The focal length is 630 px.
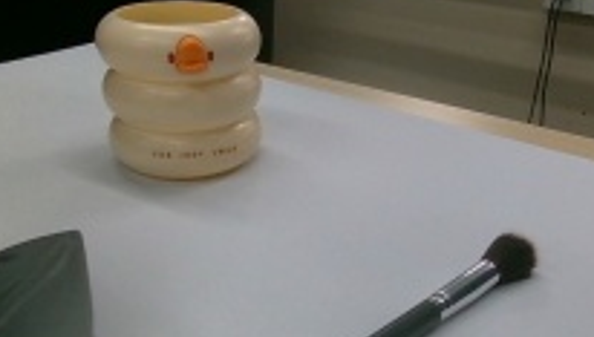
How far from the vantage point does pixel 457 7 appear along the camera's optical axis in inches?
62.25

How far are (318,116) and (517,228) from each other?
21.8 centimetres

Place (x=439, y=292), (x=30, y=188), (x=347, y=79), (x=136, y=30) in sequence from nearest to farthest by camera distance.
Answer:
(x=439, y=292) < (x=136, y=30) < (x=30, y=188) < (x=347, y=79)

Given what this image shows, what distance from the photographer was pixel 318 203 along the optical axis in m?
0.38

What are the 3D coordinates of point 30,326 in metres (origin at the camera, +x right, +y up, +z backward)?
(-0.030, -0.018, -0.072)

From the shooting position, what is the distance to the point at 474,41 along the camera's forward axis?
62.24 inches

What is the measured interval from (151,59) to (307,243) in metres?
0.14

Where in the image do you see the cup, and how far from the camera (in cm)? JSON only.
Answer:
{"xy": [177, 87], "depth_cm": 38.4}

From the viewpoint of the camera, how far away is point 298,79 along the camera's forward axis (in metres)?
0.69

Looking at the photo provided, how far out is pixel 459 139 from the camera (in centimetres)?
47.9

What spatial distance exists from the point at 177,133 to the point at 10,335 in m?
0.33

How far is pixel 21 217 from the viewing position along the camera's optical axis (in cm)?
36.9

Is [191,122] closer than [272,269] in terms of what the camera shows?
No

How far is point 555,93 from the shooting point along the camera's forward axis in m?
1.50

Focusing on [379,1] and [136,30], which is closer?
[136,30]

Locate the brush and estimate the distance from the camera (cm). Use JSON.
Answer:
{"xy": [410, 324], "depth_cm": 26.2}

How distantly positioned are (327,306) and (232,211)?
10.7 cm

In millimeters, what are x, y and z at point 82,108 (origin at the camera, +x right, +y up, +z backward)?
(-178, 50, -541)

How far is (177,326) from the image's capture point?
0.28m
